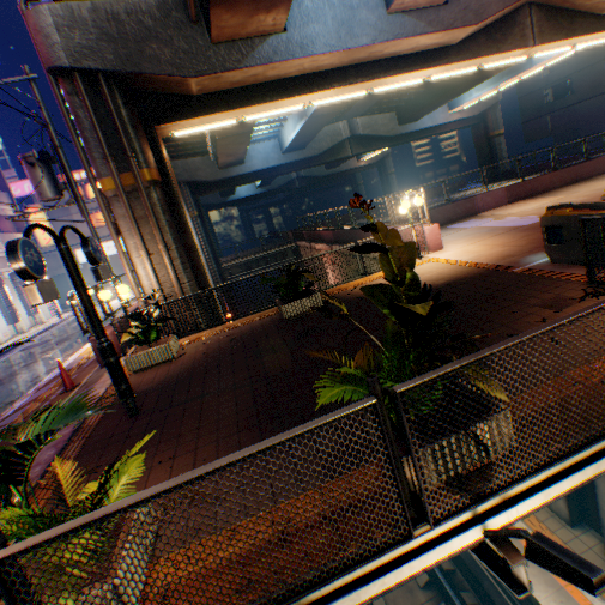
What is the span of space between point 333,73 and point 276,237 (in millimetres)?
39512

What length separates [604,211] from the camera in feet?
21.5

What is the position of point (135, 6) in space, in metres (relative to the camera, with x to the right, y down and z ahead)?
(-4.29, -7.74, 10.09)

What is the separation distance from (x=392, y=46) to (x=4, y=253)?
1125 inches

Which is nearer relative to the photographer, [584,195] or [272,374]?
[272,374]

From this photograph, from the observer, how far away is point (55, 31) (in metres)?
9.89

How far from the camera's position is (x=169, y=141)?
25936mm

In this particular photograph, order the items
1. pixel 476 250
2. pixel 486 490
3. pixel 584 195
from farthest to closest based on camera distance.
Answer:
pixel 584 195
pixel 476 250
pixel 486 490

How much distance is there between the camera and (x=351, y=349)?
6912 mm

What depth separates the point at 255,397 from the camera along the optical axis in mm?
6246

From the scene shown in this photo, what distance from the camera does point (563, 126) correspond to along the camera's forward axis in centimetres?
4017

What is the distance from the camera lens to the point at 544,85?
133ft

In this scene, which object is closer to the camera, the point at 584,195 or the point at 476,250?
the point at 476,250

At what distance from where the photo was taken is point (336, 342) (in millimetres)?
7506

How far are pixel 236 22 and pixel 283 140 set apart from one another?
21.3 m

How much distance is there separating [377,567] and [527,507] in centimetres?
133

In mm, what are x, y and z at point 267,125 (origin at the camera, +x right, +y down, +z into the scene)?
(-2338, -12534, 26796)

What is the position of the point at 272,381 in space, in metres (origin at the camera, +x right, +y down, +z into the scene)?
(-0.47, 1.32, 6.63)

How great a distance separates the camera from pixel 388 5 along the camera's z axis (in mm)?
11061

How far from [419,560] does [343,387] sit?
1418 millimetres

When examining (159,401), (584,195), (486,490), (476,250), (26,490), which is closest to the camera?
(486,490)

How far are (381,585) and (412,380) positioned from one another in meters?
1.61
